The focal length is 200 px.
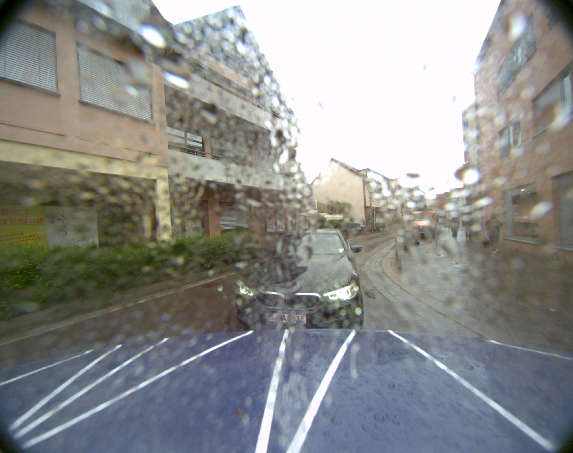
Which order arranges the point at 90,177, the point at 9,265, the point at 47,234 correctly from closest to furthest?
the point at 9,265 < the point at 90,177 < the point at 47,234

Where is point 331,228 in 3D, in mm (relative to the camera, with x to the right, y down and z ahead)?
(4565, -73, 20968)

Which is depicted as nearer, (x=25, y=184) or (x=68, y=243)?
(x=25, y=184)

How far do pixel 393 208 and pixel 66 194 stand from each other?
40.0 meters

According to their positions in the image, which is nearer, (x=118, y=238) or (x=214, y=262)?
(x=214, y=262)

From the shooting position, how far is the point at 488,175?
438 inches

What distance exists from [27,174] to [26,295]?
10.4 ft

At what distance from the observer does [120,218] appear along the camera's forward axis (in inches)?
340

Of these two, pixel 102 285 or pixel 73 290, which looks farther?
pixel 102 285

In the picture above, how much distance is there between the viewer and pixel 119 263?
4685 mm

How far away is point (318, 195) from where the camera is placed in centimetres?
3202

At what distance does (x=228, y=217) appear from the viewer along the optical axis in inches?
454

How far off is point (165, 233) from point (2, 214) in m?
4.47

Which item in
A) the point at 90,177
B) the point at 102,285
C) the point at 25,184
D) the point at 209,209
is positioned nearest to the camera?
the point at 102,285

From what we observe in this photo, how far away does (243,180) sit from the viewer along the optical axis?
10.3 metres

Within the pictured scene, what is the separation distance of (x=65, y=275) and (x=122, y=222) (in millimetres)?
5670

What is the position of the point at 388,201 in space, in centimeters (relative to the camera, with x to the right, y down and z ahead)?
(1753, -476, 3503)

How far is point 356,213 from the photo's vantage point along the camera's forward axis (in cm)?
2806

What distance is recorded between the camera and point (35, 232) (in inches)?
250

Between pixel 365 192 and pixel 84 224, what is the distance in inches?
1066

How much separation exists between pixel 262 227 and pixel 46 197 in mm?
9136

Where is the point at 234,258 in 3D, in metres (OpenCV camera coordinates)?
(-2.04, 1.13, 7.80)

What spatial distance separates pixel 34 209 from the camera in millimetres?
6288
